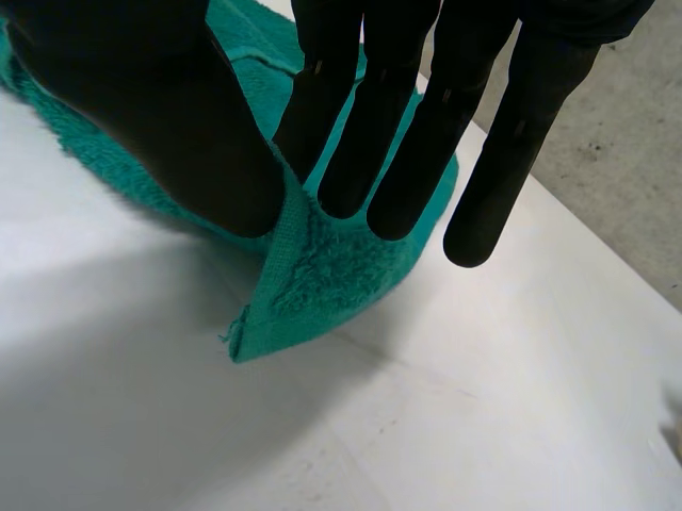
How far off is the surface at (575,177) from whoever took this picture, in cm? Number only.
55.8
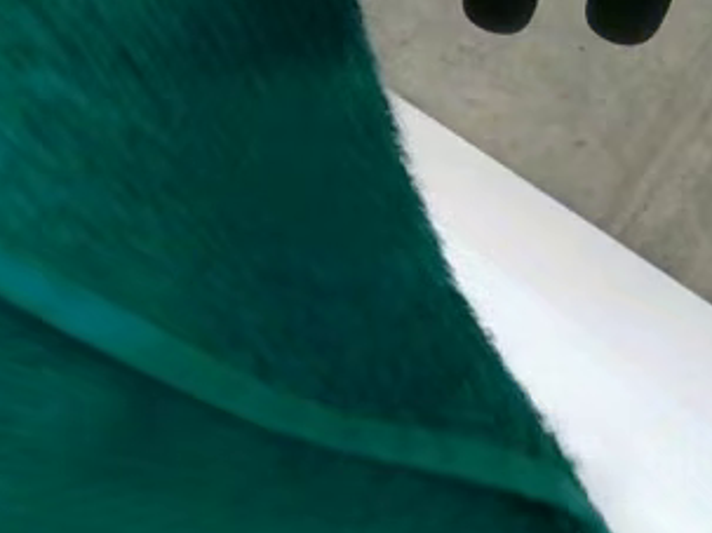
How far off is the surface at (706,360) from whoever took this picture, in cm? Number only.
49.6
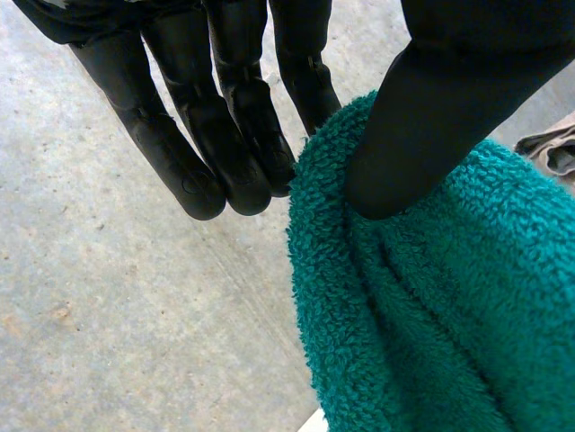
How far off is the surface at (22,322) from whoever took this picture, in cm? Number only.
50.9
